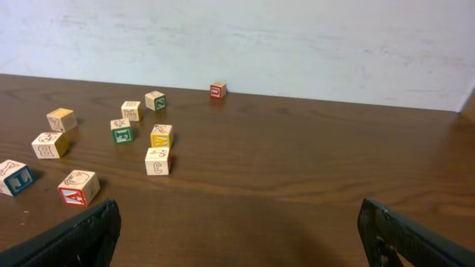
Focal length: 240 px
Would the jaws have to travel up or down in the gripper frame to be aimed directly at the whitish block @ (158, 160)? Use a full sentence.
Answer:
To aim directly at the whitish block @ (158, 160), the end effector must shift, in its own frame, down.
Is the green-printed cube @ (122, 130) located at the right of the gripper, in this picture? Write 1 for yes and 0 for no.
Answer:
0
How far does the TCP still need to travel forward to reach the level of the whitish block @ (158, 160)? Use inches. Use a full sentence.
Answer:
In the pointing direction, the distance still to close between the jaws and the whitish block @ (158, 160) is 8.3 inches.
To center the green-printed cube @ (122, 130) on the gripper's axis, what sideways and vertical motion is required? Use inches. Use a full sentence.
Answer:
Aligning the claw with the green-printed cube @ (122, 130) in the end effector's frame takes 7.4 inches left and 3.5 inches down.
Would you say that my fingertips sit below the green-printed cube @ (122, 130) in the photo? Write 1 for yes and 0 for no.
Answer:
1.
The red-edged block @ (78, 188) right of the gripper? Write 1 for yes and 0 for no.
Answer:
0
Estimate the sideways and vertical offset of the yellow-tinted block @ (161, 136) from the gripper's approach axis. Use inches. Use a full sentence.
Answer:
To center the yellow-tinted block @ (161, 136) on the tool axis, the gripper moves 4.7 inches left and 3.7 inches down.
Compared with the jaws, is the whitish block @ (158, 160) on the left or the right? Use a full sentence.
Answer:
Measured against the claw, the whitish block @ (158, 160) lies left.
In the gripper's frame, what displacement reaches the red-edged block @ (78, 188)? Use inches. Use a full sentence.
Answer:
The TCP reaches the red-edged block @ (78, 188) after a tool-frame translation of 7.2 inches left, 4.0 inches down and 5.9 inches forward.
